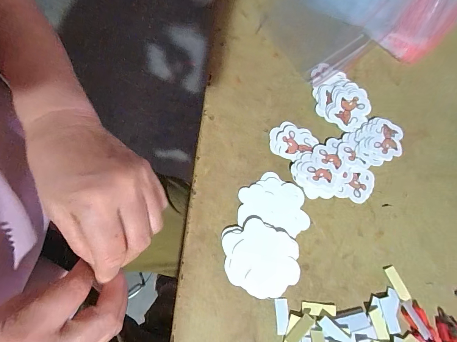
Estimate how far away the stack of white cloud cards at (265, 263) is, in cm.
24.5
